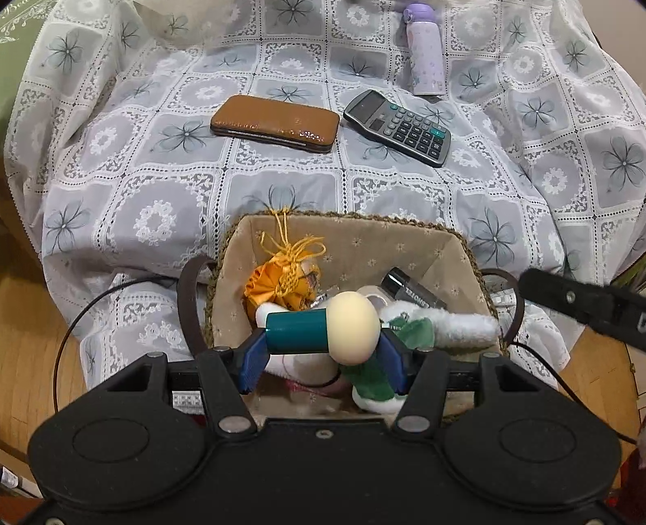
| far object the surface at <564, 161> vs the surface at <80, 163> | surface at <564, 161> |
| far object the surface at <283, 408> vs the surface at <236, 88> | surface at <236, 88> |
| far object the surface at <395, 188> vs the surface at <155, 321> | surface at <395, 188> |
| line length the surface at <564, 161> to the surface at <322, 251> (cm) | 40.0 |
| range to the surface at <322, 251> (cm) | 27.4 |
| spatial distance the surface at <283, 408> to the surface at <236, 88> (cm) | 44.3 |
